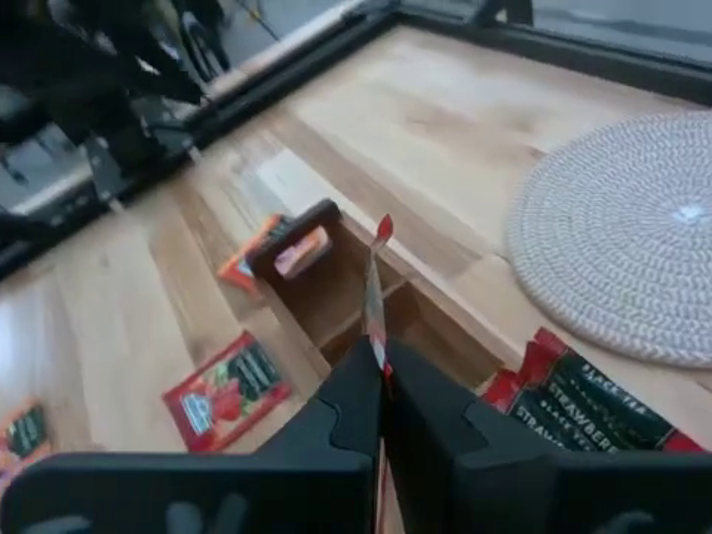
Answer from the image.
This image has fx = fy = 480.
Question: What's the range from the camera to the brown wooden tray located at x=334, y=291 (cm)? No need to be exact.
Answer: It's 34 cm away.

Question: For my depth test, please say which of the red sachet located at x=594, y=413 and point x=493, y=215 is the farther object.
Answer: Point x=493, y=215 is the farther one.

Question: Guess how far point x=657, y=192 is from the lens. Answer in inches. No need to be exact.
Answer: I'd say 12 in.

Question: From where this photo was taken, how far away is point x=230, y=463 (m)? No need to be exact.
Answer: Maybe 0.03 m.

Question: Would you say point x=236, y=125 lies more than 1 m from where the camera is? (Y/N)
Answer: N.

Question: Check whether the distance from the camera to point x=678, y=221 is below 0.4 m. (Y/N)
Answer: Y.

